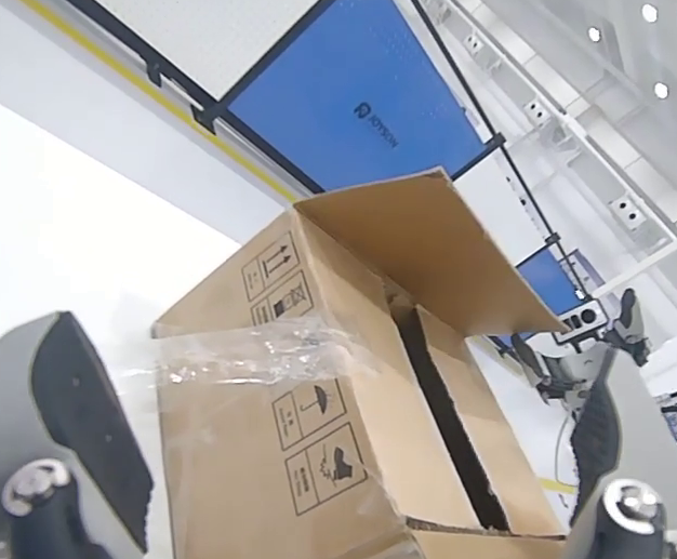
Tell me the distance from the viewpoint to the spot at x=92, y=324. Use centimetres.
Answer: Roughly 37.7 cm
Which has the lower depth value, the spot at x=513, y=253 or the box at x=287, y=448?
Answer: The box at x=287, y=448
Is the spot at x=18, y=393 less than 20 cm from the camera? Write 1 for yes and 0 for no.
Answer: 1
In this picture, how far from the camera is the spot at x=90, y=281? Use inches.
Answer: Roughly 15.9 in
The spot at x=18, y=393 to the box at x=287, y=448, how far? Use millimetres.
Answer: Roughly 206 mm
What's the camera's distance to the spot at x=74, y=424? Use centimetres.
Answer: Roughly 9.6 cm
